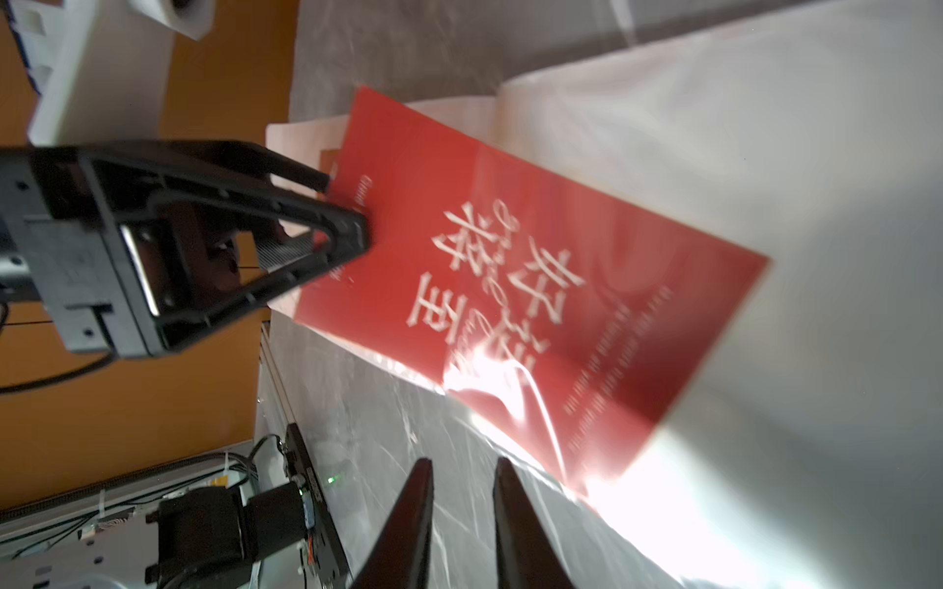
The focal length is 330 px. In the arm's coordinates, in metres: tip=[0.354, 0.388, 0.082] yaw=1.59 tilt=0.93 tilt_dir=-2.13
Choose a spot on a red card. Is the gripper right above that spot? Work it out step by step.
Red card: pixel (509, 281)
Spot straight below the gripper: (548, 432)
Error right in the image ≈ -0.013 m
Error up in the image ≈ 0.052 m
Image right, in the arm's axes = (cos(yaw), sin(yaw)) = (cos(1.59), sin(1.59)) = (-0.019, 1.000)
Image up, in the arm's axes = (-sin(yaw), cos(yaw)) = (-1.000, -0.019)
Move = error right * image right + error up * image up = -0.013 * (-0.019, 1.000) + 0.052 * (-1.000, -0.019) = (-0.052, -0.014) m
New position = tip + move = (0.354, 0.388) + (-0.052, -0.014) = (0.302, 0.374) m
Distance to move = sqrt((-0.052)^2 + (-0.014)^2) = 0.054 m
Lined up (within 0.02 m)? 0.054 >= 0.02, so no
